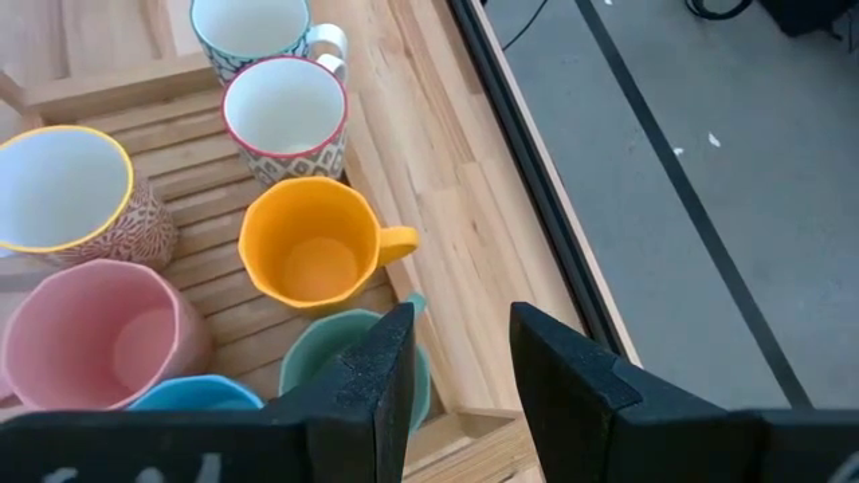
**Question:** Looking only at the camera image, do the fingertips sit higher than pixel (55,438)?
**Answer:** Yes.

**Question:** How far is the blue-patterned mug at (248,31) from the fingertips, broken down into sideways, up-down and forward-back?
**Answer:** Left by 0.143 meters, up by 0.093 meters and forward by 0.260 meters.

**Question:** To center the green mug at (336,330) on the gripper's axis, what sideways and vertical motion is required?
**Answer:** Left by 0.069 meters and down by 0.092 meters.

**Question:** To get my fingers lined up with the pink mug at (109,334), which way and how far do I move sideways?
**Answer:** Left by 0.238 meters.

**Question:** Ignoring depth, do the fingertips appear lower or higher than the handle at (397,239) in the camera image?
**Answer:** Lower.

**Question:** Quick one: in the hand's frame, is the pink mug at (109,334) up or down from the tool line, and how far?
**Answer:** Down by 0.112 meters.

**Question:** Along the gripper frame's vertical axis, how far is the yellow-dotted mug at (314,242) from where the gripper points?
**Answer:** Down by 0.070 meters.

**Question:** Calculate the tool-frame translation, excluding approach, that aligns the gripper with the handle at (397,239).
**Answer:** Left by 0.031 meters and down by 0.046 meters.

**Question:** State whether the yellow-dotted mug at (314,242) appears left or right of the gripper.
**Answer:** Left.

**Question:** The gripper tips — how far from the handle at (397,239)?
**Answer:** Roughly 0.197 meters.

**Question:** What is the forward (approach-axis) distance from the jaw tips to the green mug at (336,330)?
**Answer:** Roughly 0.146 meters.

